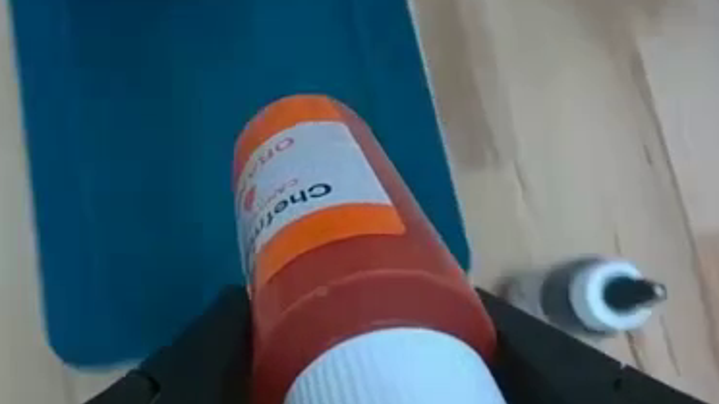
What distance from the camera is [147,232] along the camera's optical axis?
32.7 cm

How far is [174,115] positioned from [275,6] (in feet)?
0.288

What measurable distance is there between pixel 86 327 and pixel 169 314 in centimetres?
4.3

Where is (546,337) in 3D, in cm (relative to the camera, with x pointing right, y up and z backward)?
(2.5, -1.8, -8.6)

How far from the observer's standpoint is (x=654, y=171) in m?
0.380

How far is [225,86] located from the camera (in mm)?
350

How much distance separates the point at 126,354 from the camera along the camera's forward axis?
310 millimetres

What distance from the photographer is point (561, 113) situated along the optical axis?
378 millimetres

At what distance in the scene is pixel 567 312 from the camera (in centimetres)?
27.3

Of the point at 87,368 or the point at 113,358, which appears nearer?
the point at 87,368

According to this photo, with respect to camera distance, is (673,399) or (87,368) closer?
(673,399)

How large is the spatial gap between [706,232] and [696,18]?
0.439 feet

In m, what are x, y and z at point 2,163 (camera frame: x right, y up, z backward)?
(-0.195, 0.021, -0.322)

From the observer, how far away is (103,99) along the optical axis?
337mm

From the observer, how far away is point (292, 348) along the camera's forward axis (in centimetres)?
8.2

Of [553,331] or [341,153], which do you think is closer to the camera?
[553,331]

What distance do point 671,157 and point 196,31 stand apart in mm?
287

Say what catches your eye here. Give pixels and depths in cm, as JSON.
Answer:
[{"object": "tray", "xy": [200, 45], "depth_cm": 35.2}, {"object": "orange bottle", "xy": [345, 287], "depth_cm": 8.4}]
